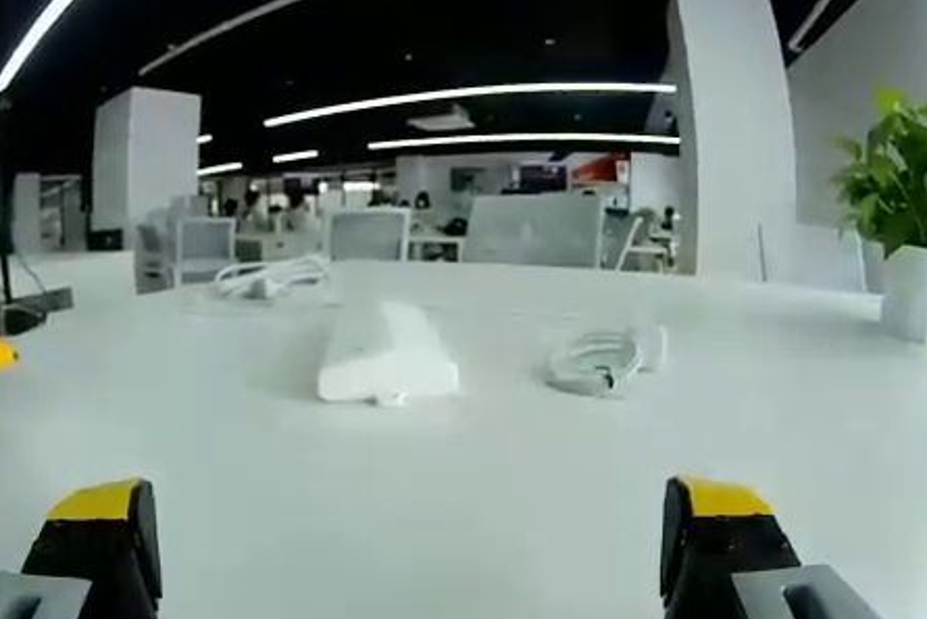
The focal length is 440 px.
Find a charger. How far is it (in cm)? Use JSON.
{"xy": [600, 357], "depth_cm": 32.3}
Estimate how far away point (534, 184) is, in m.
4.547
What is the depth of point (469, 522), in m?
0.168
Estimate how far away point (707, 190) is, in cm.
217.4
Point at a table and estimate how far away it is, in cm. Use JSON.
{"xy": [413, 486], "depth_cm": 19.6}
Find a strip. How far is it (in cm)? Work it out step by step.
Location: (386, 351)
Edges: (326, 351), (448, 351)
Size in the image = 448 - 326 = 122 px
Real size ≈ 9.1 cm
Distance = focal length * real size / size in the image = 440 * 9.1 / 122 = 32.8 cm
